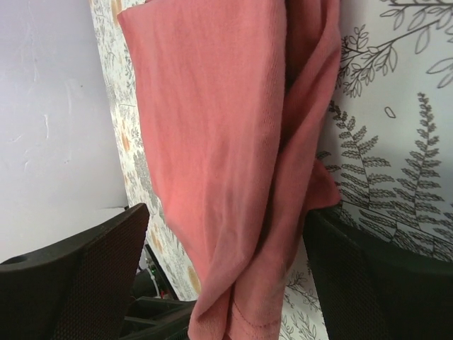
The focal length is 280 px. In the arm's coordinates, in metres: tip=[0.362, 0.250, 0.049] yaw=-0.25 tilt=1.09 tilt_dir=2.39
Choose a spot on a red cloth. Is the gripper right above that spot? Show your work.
Red cloth: at (231, 111)
Where the gripper would land: (279, 191)
Error right in the picture ≈ -0.012 m
Error up in the picture ≈ 0.048 m
Picture right, in the arm's axes = (cos(yaw), sin(yaw)) = (cos(-0.25), sin(-0.25)) = (0.969, -0.247)
Picture up, in the arm's axes = (-sin(yaw), cos(yaw)) = (0.247, 0.969)
Move = error right * picture right + error up * picture up = -0.012 * (0.969, -0.247) + 0.048 * (0.247, 0.969) = (0.000, 0.049) m
New position = tip + move = (0.362, 0.250) + (0.000, 0.049) = (0.362, 0.299) m
Length of the move = sqrt(0.000^2 + 0.049^2) = 0.049 m
Lined up (within 0.02 m)? 0.049 >= 0.02, so no
